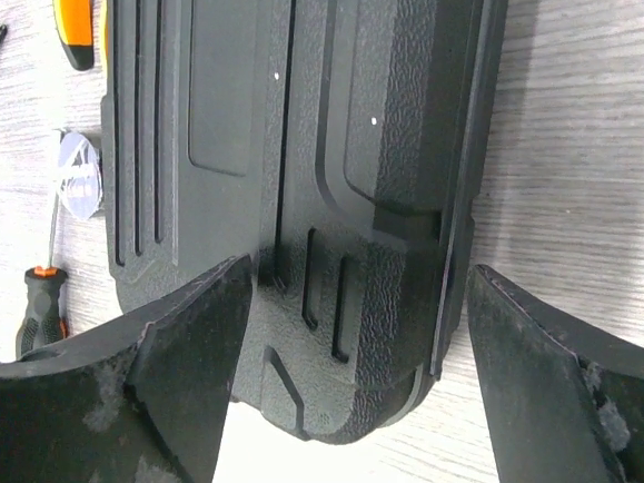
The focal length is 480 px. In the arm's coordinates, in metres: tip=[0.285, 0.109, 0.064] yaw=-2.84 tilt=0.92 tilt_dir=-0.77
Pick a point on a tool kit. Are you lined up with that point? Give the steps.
Tool kit: pixel (303, 68)
Where the gripper would land if lowered vertically: (356, 272)
Error right in the image ≈ -0.010 m
Error up in the image ≈ 0.060 m
Image right, in the arm's axes = (cos(yaw), sin(yaw)) = (cos(-2.84), sin(-2.84)) = (-0.955, -0.297)
Image up, in the arm's axes = (-sin(yaw), cos(yaw)) = (0.297, -0.955)
Move = error right × image right + error up × image up = -0.010 × (-0.955, -0.297) + 0.060 × (0.297, -0.955) = (0.027, -0.054) m
Target = tip + move = (0.285, 0.109) + (0.027, -0.054) = (0.312, 0.055) m
Length of the move = √(0.027² + (-0.054)²) = 0.060 m
Lined up (within 0.02 m)? 0.060 ≥ 0.02, so no
